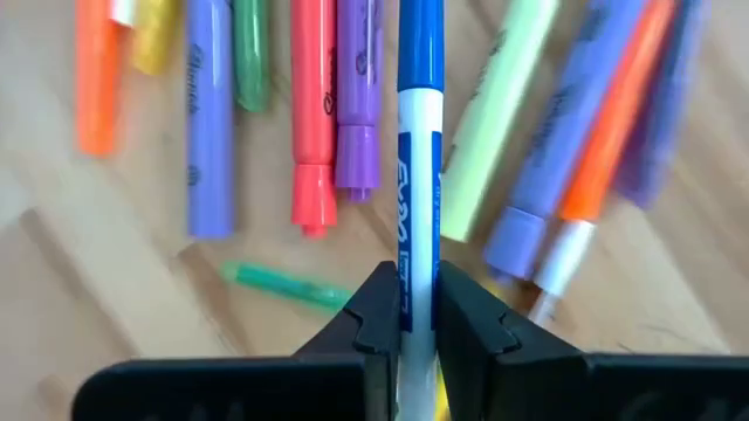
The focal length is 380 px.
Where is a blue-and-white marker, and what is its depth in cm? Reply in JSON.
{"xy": [423, 21], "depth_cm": 8.8}
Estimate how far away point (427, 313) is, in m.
0.089
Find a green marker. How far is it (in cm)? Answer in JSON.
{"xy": [485, 126], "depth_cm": 13.6}
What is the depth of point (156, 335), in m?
0.176
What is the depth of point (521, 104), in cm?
14.8
